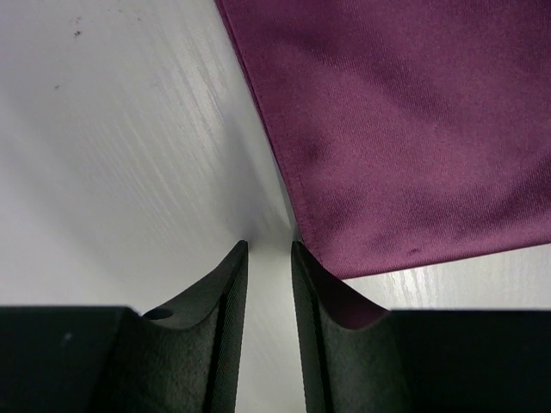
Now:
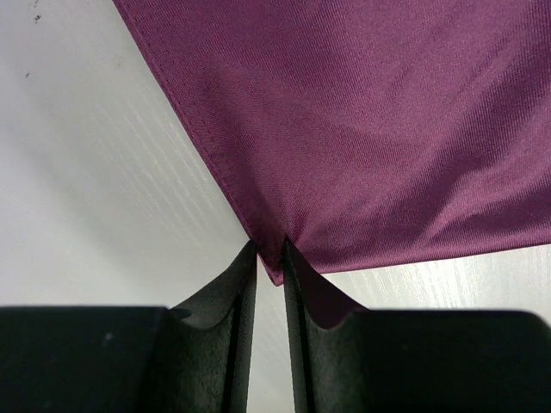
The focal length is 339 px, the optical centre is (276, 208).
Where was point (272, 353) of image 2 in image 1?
[268, 366]
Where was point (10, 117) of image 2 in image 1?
[31, 126]
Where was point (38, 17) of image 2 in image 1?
[78, 33]
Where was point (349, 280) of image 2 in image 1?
hidden
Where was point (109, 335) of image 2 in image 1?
on the gripper
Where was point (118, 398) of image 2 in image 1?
on the gripper
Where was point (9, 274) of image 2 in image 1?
[1, 282]
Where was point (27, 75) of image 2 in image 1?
[56, 87]
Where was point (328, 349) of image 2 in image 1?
on the gripper
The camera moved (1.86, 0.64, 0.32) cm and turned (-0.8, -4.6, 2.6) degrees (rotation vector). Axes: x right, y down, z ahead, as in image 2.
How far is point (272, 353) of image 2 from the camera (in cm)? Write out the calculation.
Same point in image 1: (268, 366)
Lens distortion: small
With the camera's turn undone = (268, 366) rotated by (0.8, 4.6, -2.6) degrees = (302, 360)
Disparity in x = 302 - 272 = 30 px
Pixels from centre = 302 - 276 = 26 px
Depth = (focal length · move right - pixels from centre · move ahead) / disparity = (339 · 1.86 - 26 · 0.32) / 30 = (630.54 - 8.32) / 30 = 622.22 / 30 = 20.7 cm
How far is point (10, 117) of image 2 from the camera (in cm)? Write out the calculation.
Same point in image 1: (31, 126)
Lens distortion: small
With the camera's turn undone = (31, 126) rotated by (0.8, 4.6, -2.6) degrees = (66, 135)
Disparity in x = 66 - 10 = 56 px
Pixels from centre = 66 - 276 = -210 px
Depth = (focal length · move right - pixels from centre · move ahead) / disparity = (339 · 1.86 - (-210) · 0.32) / 56 = (630.54 - (-67.2)) / 56 = 697.74 / 56 = 12.5 cm
